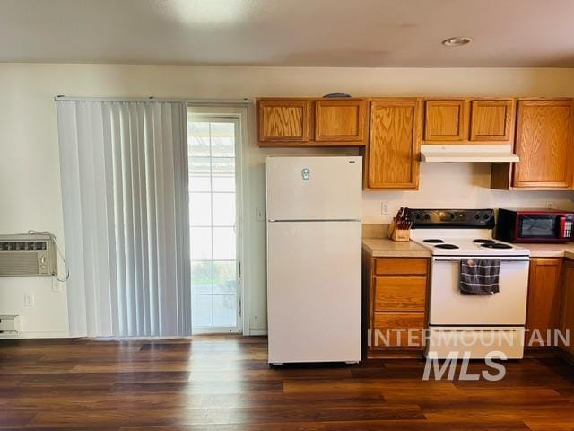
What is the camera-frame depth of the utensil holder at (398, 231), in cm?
321.1
